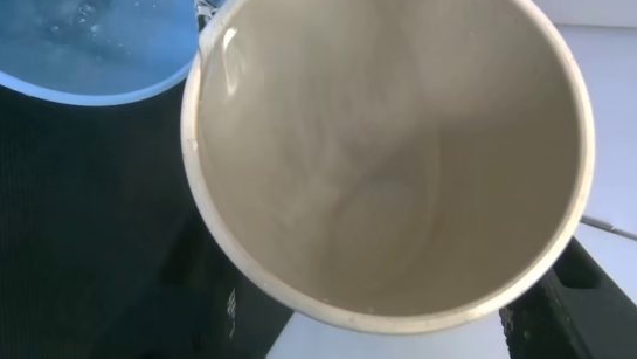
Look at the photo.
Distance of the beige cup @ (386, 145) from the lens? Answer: I'd estimate 0.125 m.
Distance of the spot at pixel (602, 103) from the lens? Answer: I'd estimate 0.353 m.
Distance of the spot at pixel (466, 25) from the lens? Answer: I'd estimate 0.095 m.
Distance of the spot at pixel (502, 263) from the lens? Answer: I'd estimate 0.076 m.
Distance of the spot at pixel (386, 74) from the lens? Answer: I'd estimate 0.115 m.
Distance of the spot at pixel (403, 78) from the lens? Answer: I'd estimate 0.115 m.
